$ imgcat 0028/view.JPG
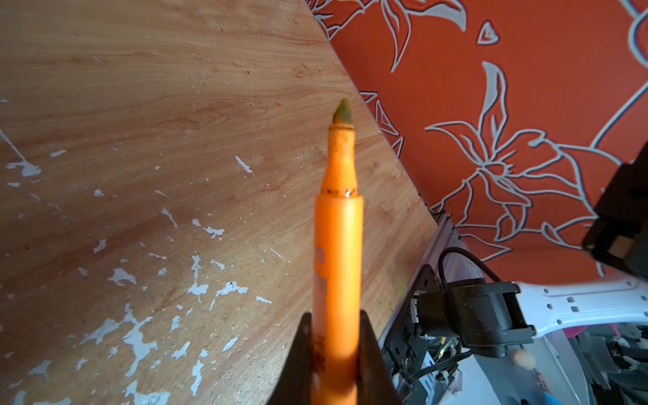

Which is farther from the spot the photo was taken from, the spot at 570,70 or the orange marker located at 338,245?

spot at 570,70

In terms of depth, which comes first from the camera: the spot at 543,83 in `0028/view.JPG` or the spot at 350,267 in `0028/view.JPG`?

spot at 350,267 in `0028/view.JPG`

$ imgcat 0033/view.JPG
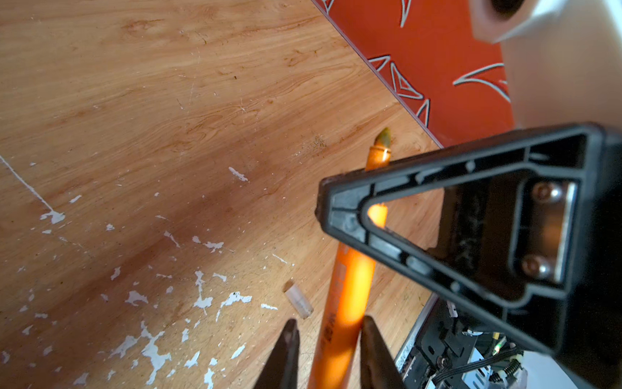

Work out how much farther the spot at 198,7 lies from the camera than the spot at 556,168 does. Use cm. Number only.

35.4

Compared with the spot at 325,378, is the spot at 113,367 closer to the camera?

No.

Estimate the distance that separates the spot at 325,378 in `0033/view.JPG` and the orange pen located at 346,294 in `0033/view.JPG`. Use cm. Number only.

2.7

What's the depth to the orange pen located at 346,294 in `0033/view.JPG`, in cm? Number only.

8.3

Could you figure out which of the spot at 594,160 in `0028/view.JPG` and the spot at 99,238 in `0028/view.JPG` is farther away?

spot at 594,160 in `0028/view.JPG`

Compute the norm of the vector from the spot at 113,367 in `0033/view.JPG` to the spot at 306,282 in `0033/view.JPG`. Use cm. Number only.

18.6

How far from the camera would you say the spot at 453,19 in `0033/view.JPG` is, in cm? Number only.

44.6

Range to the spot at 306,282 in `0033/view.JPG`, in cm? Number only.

30.0

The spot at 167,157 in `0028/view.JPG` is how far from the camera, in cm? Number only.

24.7

